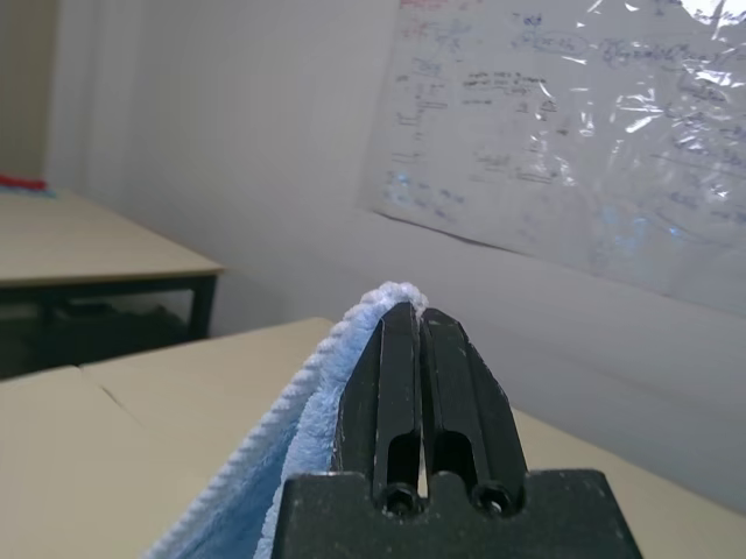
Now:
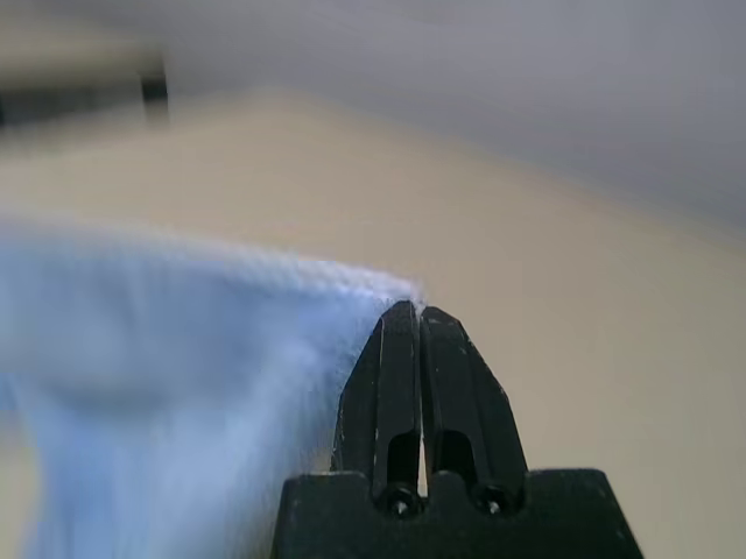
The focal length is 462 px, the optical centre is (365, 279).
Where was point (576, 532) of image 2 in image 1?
on the gripper
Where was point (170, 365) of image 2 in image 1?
out of view
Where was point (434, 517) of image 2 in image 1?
on the gripper
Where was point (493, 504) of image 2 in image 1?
on the gripper
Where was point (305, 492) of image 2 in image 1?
on the gripper
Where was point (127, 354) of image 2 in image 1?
out of view
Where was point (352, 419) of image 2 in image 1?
on the gripper
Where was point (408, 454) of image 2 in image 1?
on the gripper
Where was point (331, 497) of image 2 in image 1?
on the gripper
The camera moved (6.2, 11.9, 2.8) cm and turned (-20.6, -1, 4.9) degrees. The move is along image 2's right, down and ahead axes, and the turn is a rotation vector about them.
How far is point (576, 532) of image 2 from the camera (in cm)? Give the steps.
Match in image 1: it moves with the camera, so can't triangulate
Estimated depth ~ 5.7 cm
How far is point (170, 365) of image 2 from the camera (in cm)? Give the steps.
Match in image 1: out of view, so can't triangulate
Estimated depth ~ 20.5 cm
